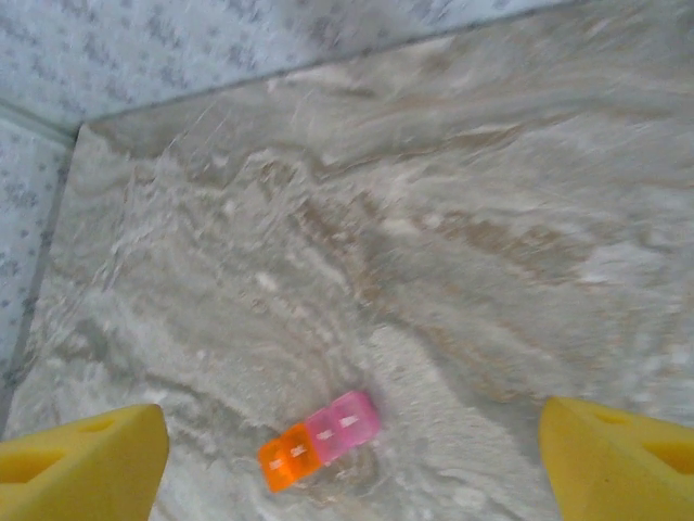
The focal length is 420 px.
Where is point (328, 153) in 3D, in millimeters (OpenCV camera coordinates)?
(-22, -115, 454)

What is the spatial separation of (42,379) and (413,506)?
550 millimetres

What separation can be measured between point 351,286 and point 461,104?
0.199 m

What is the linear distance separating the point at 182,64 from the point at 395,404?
1.549 ft

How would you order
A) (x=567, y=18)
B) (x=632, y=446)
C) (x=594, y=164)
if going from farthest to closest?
(x=567, y=18), (x=594, y=164), (x=632, y=446)

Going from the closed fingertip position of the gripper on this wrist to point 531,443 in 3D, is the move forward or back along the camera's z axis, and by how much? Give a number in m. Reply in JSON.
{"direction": "forward", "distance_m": 0.215}

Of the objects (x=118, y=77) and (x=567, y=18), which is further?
(x=118, y=77)

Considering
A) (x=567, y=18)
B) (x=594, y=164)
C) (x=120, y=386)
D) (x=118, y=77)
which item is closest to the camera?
(x=594, y=164)

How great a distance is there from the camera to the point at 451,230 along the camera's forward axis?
14.67 inches

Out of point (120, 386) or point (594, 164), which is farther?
point (120, 386)

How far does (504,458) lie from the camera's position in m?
0.314

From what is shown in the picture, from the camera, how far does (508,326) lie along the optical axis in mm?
334

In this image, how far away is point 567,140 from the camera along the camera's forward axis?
34.5 centimetres

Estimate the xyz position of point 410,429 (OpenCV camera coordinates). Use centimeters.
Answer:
(5.1, 14.0, 35.1)

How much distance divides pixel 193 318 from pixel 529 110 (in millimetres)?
409

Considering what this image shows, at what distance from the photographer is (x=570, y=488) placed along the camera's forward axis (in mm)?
82

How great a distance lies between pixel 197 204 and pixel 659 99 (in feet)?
1.568

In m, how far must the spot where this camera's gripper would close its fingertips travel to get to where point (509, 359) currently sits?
0.269

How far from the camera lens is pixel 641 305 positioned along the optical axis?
29.7 cm

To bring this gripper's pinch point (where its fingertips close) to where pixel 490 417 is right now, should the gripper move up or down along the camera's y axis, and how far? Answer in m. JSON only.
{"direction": "down", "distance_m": 0.085}

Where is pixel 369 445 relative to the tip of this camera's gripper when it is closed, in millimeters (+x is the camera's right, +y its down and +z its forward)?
(17, 123, 270)

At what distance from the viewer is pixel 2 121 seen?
0.663 meters

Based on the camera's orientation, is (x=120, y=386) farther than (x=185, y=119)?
No

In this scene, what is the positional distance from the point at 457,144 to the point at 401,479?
294 millimetres

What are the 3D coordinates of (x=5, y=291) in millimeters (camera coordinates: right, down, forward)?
(-547, 49, 670)

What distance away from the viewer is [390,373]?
0.369 meters

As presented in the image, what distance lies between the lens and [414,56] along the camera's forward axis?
1.416 ft
